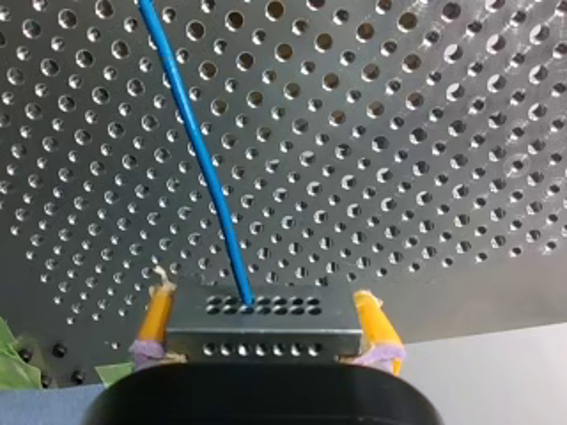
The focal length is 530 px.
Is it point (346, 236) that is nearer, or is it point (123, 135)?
point (123, 135)

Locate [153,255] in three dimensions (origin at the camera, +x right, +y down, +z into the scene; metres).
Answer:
(-0.085, 0.028, 0.342)

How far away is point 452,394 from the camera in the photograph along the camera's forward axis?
427 mm

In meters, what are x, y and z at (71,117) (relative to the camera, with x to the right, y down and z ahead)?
(-0.116, -0.052, 0.289)

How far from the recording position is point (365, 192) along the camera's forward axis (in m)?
0.316

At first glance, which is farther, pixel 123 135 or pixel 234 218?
pixel 234 218

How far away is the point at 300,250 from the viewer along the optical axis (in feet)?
1.106

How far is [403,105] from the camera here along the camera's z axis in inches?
11.17

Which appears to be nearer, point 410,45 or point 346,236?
point 410,45

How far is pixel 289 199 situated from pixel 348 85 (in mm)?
74

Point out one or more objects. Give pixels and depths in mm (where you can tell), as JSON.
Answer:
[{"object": "thin blue cable", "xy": [202, 160]}, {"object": "perforated metal table", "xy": [454, 133], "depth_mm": 293}, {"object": "grey metal connector block", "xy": [264, 335]}]

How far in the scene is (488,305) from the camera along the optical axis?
358 millimetres

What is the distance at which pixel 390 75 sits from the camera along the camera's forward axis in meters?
0.275

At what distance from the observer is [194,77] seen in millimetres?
276

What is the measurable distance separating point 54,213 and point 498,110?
0.261 m

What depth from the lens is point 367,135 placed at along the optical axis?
293 mm

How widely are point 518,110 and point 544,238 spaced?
0.087 meters

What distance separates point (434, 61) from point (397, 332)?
0.188 m
